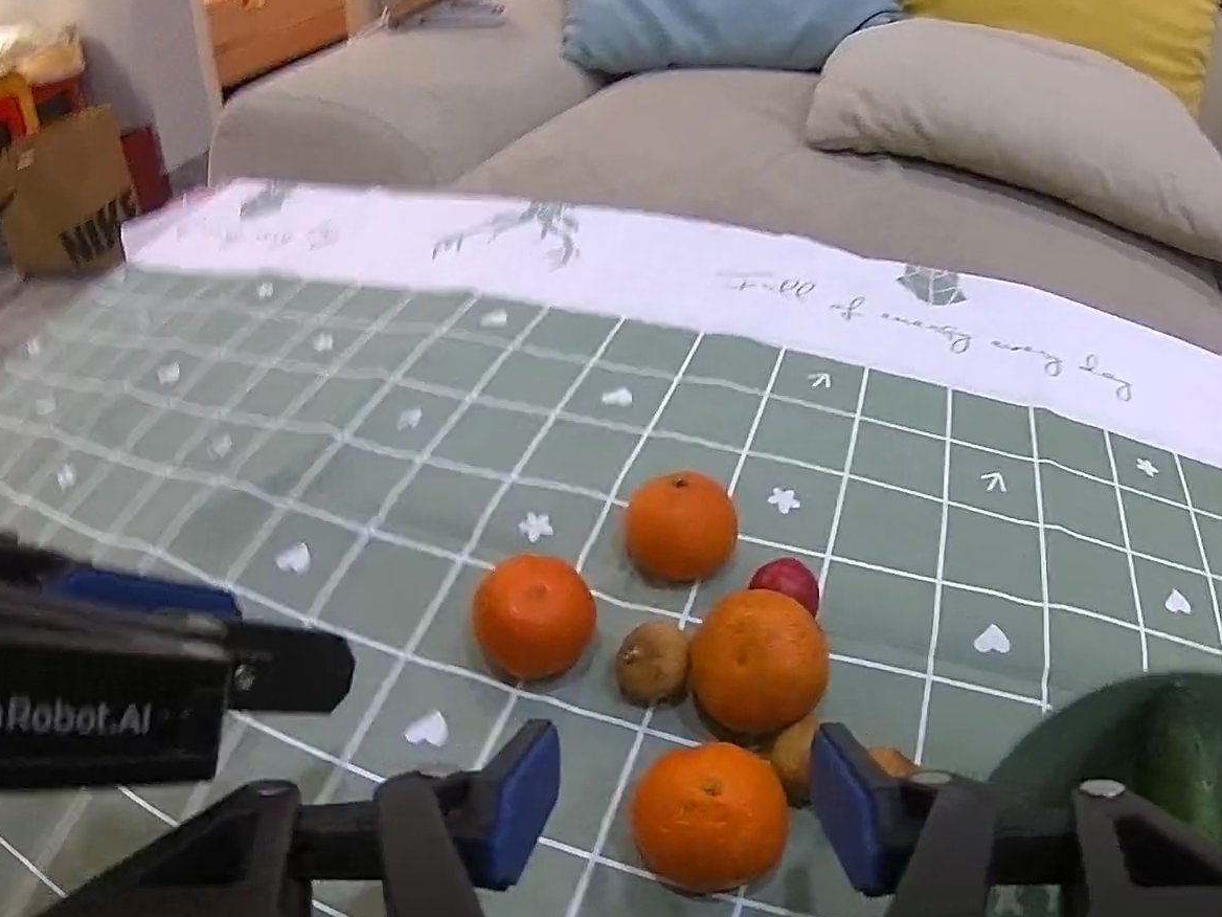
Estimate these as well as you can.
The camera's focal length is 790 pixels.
Prompt: Picture a shutter sliding up over the image from the bottom. Which gets covered first: the orange at (707, 813) or the small red fruit at (789, 577)?
Options: the small red fruit | the orange
Response: the orange

Prompt: Pulling a blind down over this picture from the top, which disappears first: the orange at (707, 813) or the small red fruit at (789, 577)?
Options: the small red fruit | the orange
Response: the small red fruit

